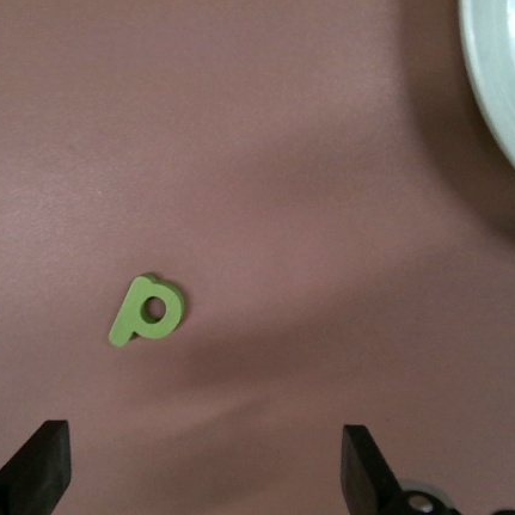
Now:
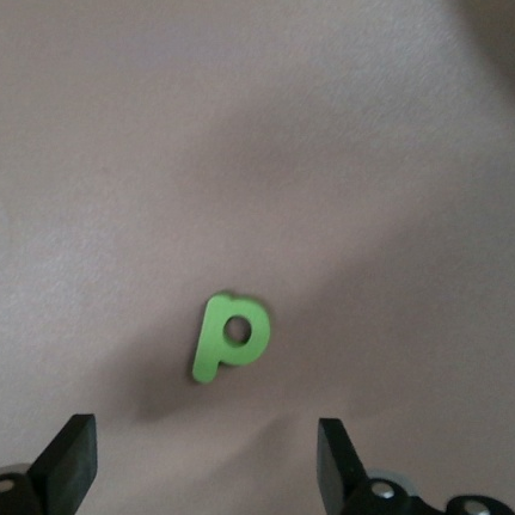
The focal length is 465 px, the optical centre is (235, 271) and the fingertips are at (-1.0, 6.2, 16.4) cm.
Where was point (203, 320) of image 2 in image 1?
[126, 294]
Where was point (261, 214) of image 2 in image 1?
[196, 215]
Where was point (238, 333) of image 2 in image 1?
[154, 312]
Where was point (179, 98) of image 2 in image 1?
[149, 101]
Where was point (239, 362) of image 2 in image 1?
[150, 336]
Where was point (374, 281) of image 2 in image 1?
[281, 294]
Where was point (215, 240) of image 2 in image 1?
[153, 229]
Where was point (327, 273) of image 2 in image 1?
[242, 278]
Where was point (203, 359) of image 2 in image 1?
[120, 326]
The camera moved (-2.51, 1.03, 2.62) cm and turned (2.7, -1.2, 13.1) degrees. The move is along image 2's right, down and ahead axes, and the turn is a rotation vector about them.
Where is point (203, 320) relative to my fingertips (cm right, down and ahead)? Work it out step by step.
Same point in image 1: (126, 294)
Lens distortion: small
Without the rotation = (126, 294) rotated by (-2.7, 1.2, -13.1) degrees = (146, 339)
Shift in x = 146 - 203 = -57 px
Pixels from centre = 146 - 235 = -89 px
Depth = (focal length * move right - pixels from centre * move ahead) / shift = (465 * (-2.51) - (-89) * 2.62) / (-57) = (-1167.15 - (-233.18)) / (-57) = -933.97 / (-57) = 16.4 cm
Right of the camera = (x - centre x) * depth / focal length = (203 - 235) * 16.4 / 465 = -1.1 cm
Down from the camera = (y - centre y) * depth / focal length = (320 - 271) * 16.4 / 465 = 1.7 cm
From the fingertips = (right, down, depth) - fingertips = (-1.1, 1.7, 16.4) - (-1.0, 6.2, 16.4) = (-0.1, -4.5, 0.0) cm
Is that point where the fingertips would close? no
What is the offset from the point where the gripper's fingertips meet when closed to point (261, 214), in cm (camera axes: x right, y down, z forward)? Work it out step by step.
Same point in image 1: (196, 215)
Lens distortion: small
Without the rotation = (196, 215) rotated by (-2.7, 1.2, -13.1) degrees = (197, 246)
Shift in x = 197 - 261 = -64 px
Pixels from centre = 197 - 235 = -38 px
Depth = (focal length * move right - pixels from centre * move ahead) / shift = (465 * (-2.51) - (-38) * 2.62) / (-64) = (-1167.15 - (-99.56)) / (-64) = -1067.59 / (-64) = 16.7 cm
Right of the camera = (x - centre x) * depth / focal length = (261 - 235) * 16.7 / 465 = 0.9 cm
Down from the camera = (y - centre y) * depth / focal length = (214 - 271) * 16.7 / 465 = -2.0 cm
From the fingertips = (right, down, depth) - fingertips = (0.9, -2.0, 16.7) - (-1.0, 6.2, 16.4) = (1.9, -8.2, 0.3) cm
Is that point where the fingertips would close? no
